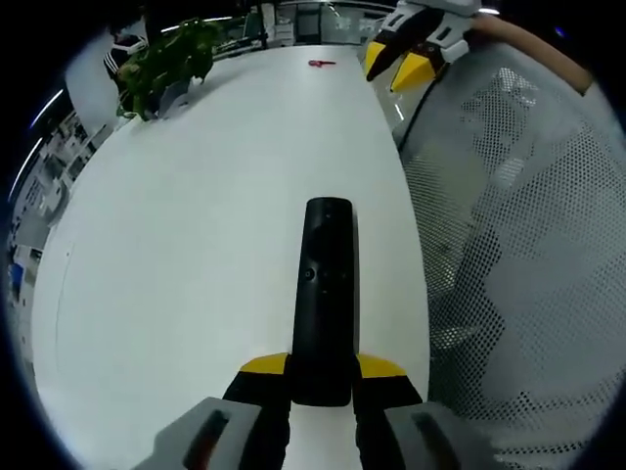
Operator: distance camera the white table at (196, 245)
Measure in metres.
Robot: 0.164 m or so.
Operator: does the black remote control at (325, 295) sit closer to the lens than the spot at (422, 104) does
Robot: Yes.
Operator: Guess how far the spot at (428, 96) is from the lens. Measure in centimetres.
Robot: It's about 17.9 cm away.
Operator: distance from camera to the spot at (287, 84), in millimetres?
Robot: It's about 339 mm away.
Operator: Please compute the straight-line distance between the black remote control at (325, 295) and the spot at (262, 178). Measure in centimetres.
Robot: Looks like 14.1 cm.
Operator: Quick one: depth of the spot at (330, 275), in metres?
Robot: That's 0.131 m.
